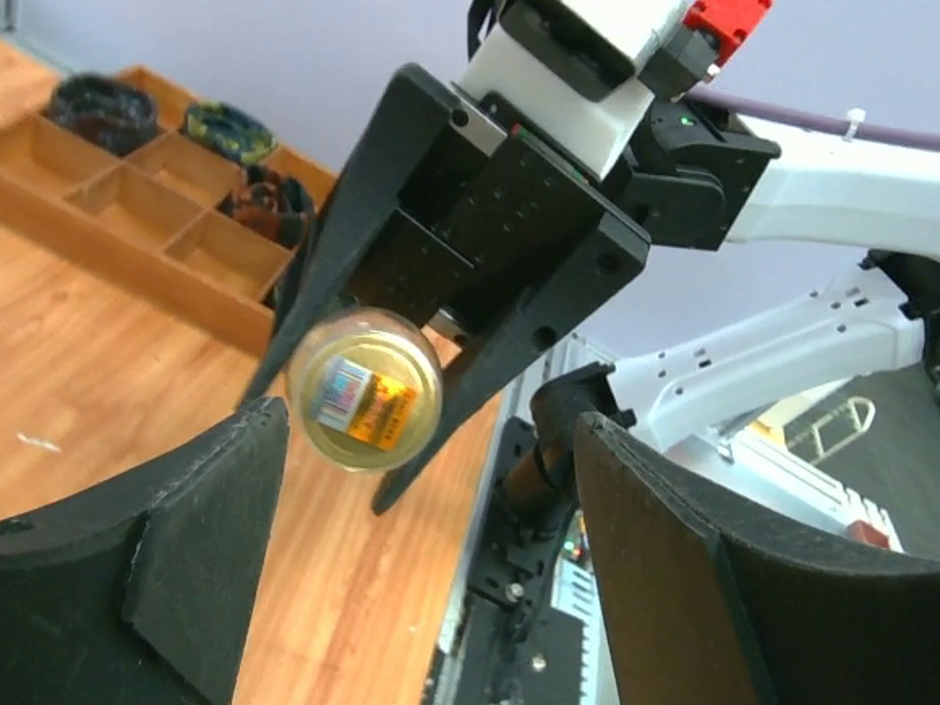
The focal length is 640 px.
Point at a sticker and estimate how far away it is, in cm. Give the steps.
Pixel: (362, 404)
Endpoints: (324, 388), (405, 422)
Apparent size = √((405 - 324)² + (422 - 388)²) = 88 px
Real size ≈ 2.3 cm
Depth = focal length · real size / apparent size = 640 · 2.3 / 88 = 16.7 cm
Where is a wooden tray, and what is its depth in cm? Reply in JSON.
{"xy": [135, 217], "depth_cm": 57.0}
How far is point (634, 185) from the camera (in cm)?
27.8
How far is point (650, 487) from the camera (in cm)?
9.6
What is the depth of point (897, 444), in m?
2.782
